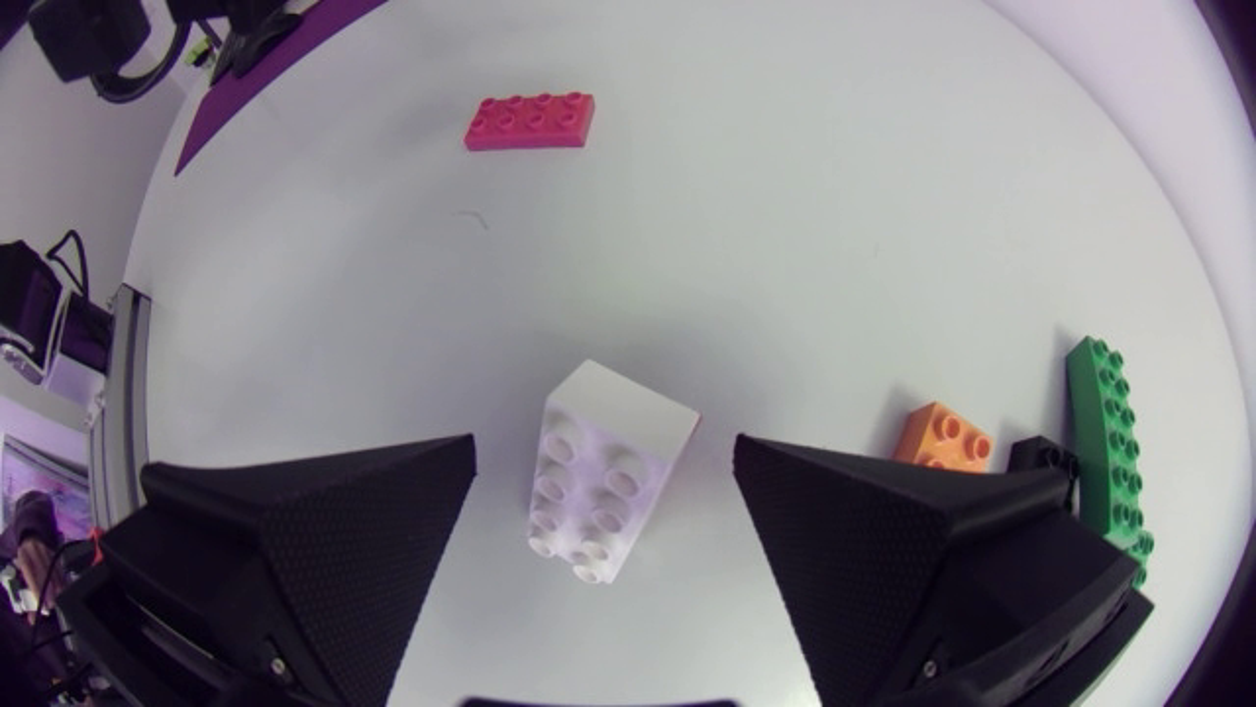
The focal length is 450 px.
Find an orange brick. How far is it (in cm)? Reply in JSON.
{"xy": [944, 442], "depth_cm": 11.4}
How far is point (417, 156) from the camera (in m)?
0.22
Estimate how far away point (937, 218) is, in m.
0.16
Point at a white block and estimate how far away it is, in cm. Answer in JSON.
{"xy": [617, 431], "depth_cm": 9.7}
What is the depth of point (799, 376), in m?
0.15
